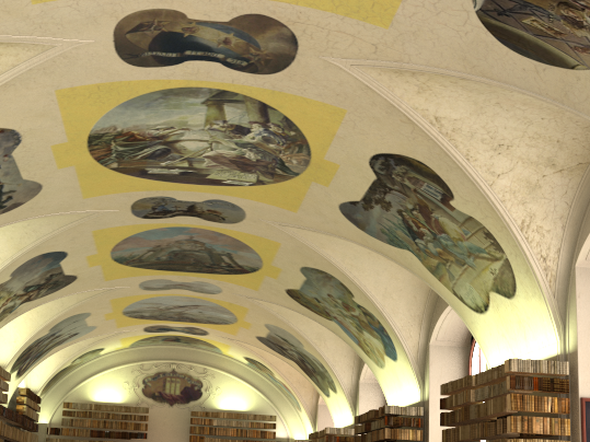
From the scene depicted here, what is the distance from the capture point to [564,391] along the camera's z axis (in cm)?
1417

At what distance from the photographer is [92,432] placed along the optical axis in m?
37.0

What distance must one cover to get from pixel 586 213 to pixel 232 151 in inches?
231

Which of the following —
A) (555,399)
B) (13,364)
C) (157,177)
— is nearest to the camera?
(555,399)

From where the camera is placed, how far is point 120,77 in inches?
544

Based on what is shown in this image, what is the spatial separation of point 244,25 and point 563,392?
22.5 feet

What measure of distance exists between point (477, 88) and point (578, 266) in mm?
3537

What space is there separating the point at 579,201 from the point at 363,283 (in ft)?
25.7

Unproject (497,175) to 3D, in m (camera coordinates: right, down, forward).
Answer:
(2.86, -0.64, 14.25)

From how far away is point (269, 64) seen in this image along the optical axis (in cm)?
1342

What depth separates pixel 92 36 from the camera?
12.5 m

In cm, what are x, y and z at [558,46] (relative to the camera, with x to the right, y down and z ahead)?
(276, -183, 1071)

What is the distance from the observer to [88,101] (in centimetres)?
1442

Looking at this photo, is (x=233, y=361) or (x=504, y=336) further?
(x=233, y=361)

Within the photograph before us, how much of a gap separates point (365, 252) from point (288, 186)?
11.5 ft

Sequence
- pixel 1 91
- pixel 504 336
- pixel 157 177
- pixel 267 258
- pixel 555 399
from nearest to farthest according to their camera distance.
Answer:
pixel 1 91
pixel 555 399
pixel 504 336
pixel 157 177
pixel 267 258

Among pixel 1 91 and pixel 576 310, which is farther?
pixel 576 310

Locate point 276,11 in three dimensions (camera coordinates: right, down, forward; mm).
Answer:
(-238, -2548, 12011)

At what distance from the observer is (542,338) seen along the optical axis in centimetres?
1536

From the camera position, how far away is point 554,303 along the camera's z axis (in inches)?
584

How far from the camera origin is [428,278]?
18460 mm

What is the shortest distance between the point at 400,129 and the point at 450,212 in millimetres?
2117

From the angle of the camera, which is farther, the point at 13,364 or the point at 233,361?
the point at 233,361
